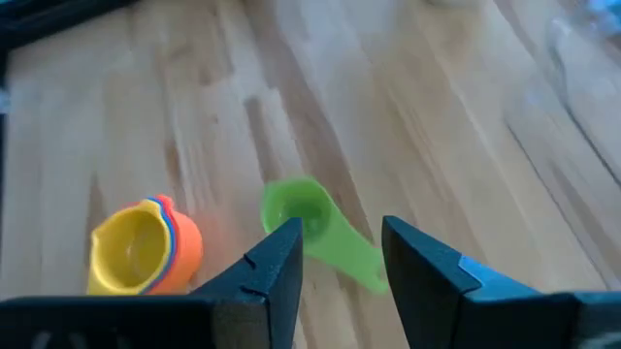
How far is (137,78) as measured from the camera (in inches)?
16.00

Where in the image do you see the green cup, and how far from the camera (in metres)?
(315, 228), 0.300 metres

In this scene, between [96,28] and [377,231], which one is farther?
[96,28]

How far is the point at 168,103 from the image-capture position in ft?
1.268

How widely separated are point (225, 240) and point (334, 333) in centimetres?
13.9

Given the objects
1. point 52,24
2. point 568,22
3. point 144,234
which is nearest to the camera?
point 144,234

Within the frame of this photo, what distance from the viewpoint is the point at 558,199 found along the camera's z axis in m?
0.285

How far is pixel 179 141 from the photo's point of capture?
0.367 meters

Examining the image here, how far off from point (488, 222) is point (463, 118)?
0.353ft

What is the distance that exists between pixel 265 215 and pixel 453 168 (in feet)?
0.617

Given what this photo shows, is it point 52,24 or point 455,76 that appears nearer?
point 455,76

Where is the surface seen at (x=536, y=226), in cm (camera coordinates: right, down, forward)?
(19.8, 4.6, 28.1)

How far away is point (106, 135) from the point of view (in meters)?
0.386

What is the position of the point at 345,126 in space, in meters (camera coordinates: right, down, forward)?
(0.031, -0.053, 0.340)

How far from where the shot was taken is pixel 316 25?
388mm

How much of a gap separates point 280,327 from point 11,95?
0.571 m

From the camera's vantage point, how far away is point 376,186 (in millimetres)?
315

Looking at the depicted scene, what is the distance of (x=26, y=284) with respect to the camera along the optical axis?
0.340m
